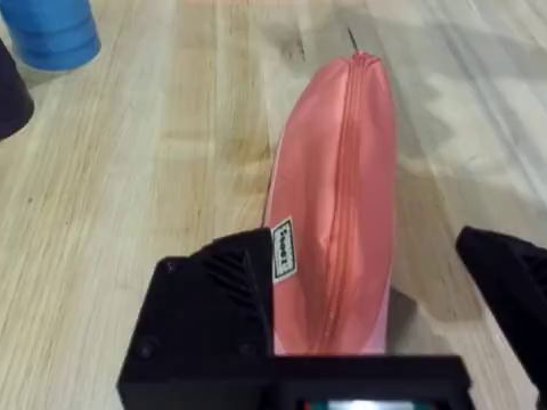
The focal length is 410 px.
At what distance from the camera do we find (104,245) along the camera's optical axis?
0.282m

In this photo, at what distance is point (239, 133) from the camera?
14.10 inches

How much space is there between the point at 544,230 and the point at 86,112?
1.275ft

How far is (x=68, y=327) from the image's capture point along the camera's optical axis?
248 mm

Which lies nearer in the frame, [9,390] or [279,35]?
[9,390]

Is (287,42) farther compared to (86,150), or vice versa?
(287,42)

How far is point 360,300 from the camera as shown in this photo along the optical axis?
0.209m

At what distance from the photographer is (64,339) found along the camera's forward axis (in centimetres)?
24.3

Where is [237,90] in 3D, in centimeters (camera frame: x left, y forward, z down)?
(3.4, 39.2, -10.8)

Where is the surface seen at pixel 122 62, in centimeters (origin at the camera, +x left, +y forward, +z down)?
(14.5, 40.0, -13.7)

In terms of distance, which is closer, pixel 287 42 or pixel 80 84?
pixel 80 84

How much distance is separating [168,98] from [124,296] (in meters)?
0.192

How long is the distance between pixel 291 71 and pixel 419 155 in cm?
15.2

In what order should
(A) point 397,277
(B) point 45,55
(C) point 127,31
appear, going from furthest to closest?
1. (C) point 127,31
2. (B) point 45,55
3. (A) point 397,277

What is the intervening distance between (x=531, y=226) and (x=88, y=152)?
1.173 feet

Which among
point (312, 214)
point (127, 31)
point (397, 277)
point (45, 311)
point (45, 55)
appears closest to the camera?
point (312, 214)

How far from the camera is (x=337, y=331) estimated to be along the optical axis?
207 mm

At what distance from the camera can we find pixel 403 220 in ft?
1.053

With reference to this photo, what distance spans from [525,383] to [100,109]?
1.230 feet

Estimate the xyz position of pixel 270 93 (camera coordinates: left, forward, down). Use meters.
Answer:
(0.003, 0.393, -0.105)

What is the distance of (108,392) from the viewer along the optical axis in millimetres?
229

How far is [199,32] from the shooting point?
44.0cm

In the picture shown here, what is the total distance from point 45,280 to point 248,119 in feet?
0.675
